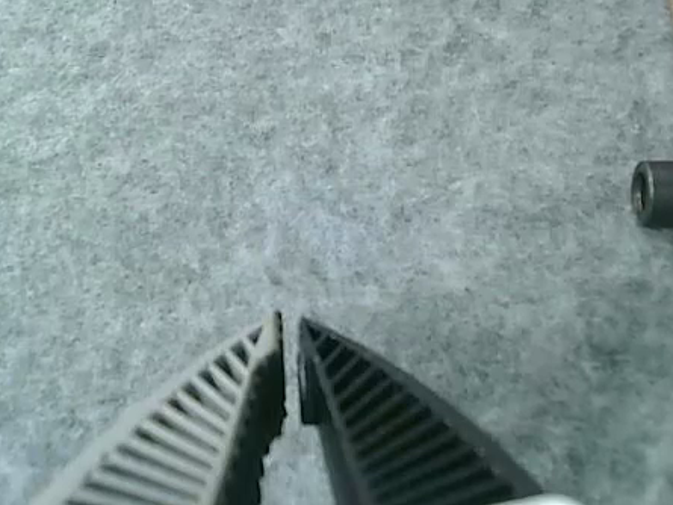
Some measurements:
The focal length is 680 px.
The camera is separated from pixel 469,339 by 188 millimetres.
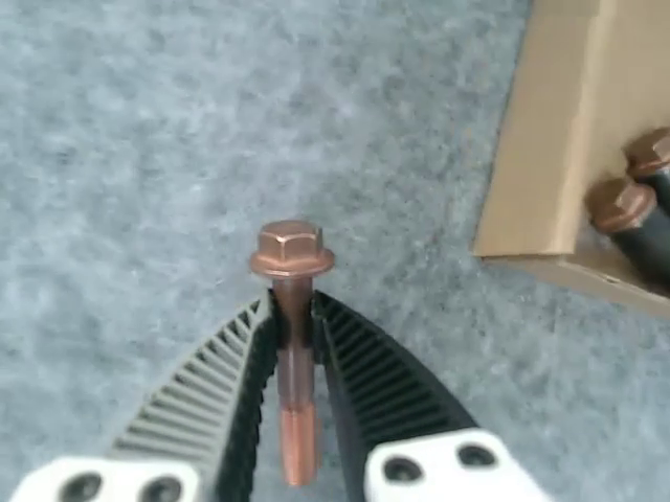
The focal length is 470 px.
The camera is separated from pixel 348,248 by 137 millimetres.
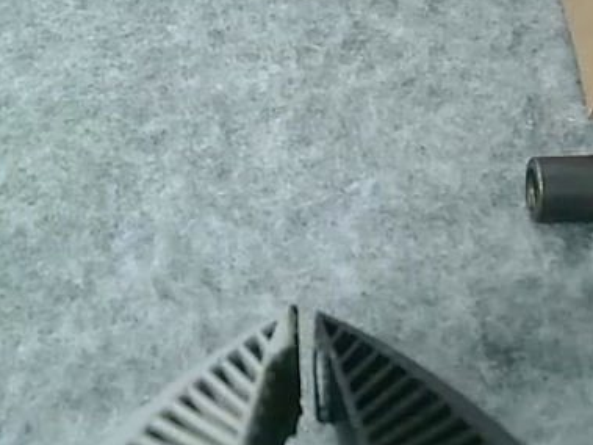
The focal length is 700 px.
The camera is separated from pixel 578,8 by 195 millimetres.
